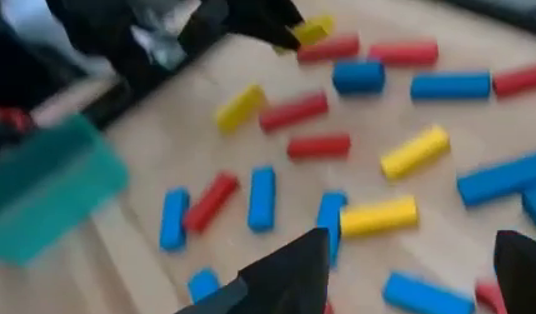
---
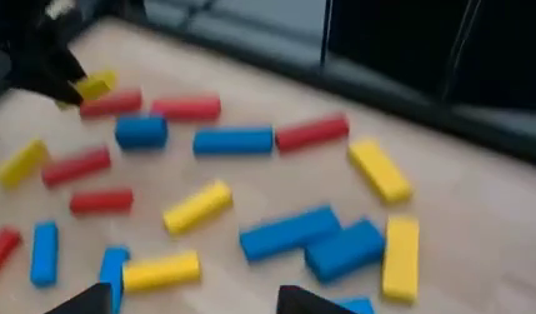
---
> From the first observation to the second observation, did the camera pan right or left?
right
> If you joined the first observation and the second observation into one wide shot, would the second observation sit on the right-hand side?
yes
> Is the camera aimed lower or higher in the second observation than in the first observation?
higher
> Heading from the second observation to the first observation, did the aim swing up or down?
down
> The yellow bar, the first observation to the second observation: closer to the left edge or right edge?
left edge
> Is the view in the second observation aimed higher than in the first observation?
yes
